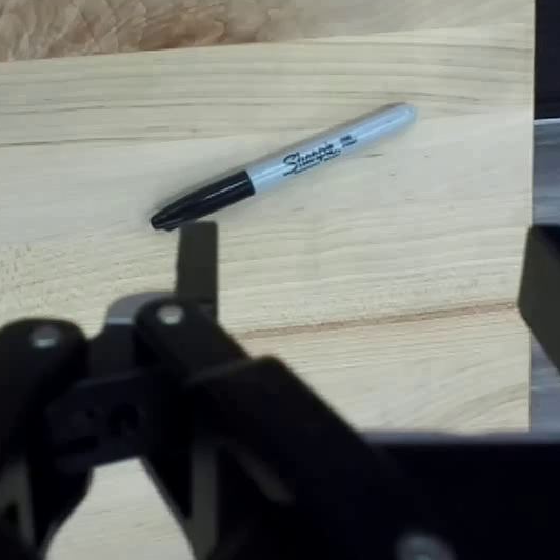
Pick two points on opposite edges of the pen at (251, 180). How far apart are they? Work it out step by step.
Actual size ≈ 13.7 cm
Edge pixels: (152, 224), (414, 109)
Apparent size = sqrt((414 - 152)^2 + (224 - 109)^2) = 286 px
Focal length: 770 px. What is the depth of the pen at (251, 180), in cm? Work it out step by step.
Depth = focal length * actual size / apparent size = 770 * 13.7 / 286 = 36.9 cm
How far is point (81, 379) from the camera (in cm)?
11.2
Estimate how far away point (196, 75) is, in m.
0.360
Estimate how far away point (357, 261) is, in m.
0.389
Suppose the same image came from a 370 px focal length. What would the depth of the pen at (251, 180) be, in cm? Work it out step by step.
Depth = focal length * actual size / apparent size = 370 * 13.7 / 286 = 17.7 cm
